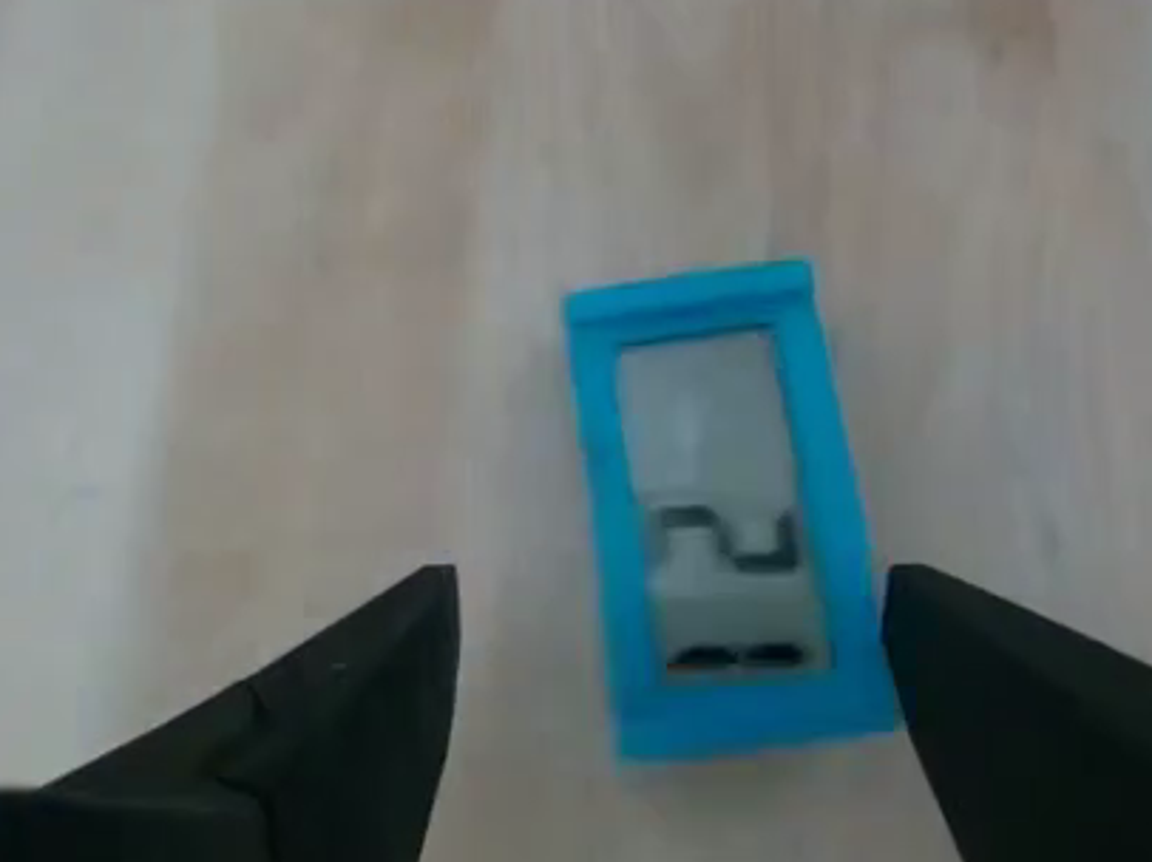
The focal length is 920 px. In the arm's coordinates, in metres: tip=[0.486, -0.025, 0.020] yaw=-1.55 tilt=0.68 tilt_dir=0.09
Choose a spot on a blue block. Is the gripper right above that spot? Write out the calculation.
Blue block: at (724, 506)
Going straight down, the gripper lands at: (666, 606)
Gap right in the picture ≈ 0.008 m
Gap up in the picture ≈ 0.014 m
Picture right, in the arm's axes = (cos(yaw), sin(yaw)) = (cos(-1.55), sin(-1.55)) = (0.021, -1.000)
Picture up, in the arm's axes = (-sin(yaw), cos(yaw)) = (1.000, 0.021)
Move = gap right × picture right + gap up × picture up = 0.008 × (0.021, -1.000) + 0.014 × (1.000, 0.021) = (0.014, -0.008) m
New position = tip + move = (0.486, -0.025) + (0.014, -0.008) = (0.500, -0.033) m
Length of the move = √(0.014² + (-0.008)²) = 0.016 m
Lined up (within 0.02 m)? 0.016 < 0.02, so yes
